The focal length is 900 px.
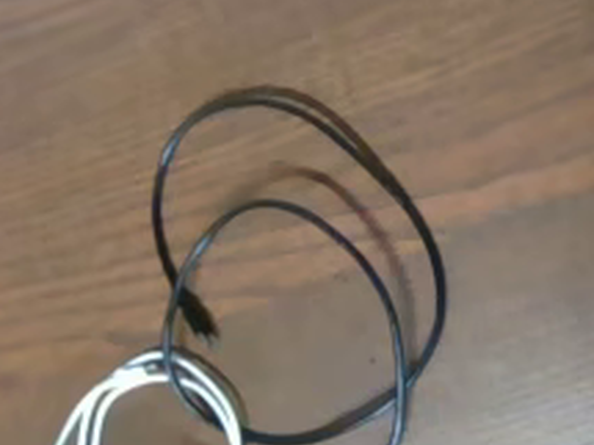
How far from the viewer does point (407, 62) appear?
1.548 ft

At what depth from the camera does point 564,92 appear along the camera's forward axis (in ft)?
1.432

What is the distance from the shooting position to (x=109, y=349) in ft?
1.755

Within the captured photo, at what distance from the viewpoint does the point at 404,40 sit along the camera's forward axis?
47.3 cm

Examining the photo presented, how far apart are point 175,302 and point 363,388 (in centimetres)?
11.7

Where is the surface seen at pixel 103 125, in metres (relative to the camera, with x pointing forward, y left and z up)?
(0.544, 0.105, 0.054)

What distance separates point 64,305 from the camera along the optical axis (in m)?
0.548

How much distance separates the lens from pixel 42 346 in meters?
0.553

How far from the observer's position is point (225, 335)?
50.6 cm

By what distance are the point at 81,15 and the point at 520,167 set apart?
0.273 metres

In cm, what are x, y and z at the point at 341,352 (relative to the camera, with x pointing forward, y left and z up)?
(47.8, -2.5, -6.9)

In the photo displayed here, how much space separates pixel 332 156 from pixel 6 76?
211mm

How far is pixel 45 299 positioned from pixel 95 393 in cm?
6.4

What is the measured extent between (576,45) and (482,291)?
133 mm

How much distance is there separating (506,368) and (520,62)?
156mm

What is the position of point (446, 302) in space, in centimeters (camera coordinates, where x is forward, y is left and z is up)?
(45.5, -7.7, -4.1)

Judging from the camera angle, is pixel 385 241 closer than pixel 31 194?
Yes

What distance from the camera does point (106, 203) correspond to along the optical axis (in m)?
0.541

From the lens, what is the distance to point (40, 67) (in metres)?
0.564
